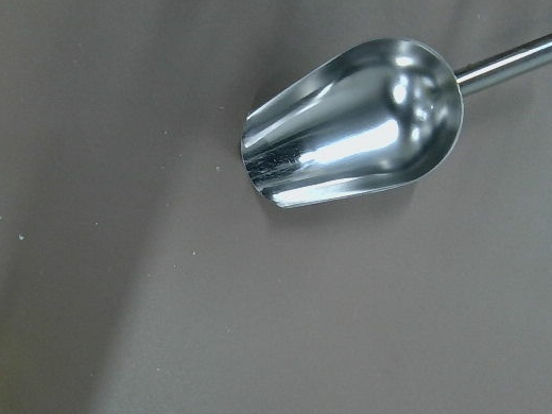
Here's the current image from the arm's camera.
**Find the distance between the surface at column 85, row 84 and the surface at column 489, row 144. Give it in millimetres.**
About 295 millimetres.

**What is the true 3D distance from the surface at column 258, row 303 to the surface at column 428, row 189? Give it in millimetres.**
About 151 millimetres.

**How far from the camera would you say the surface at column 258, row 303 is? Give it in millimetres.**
About 353 millimetres.

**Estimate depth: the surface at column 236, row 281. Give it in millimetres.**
About 351 millimetres.

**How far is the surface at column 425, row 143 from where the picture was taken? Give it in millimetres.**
About 335 millimetres.

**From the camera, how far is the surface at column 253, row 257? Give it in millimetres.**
About 352 millimetres.

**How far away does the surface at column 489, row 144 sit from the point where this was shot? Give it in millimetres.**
About 371 millimetres.

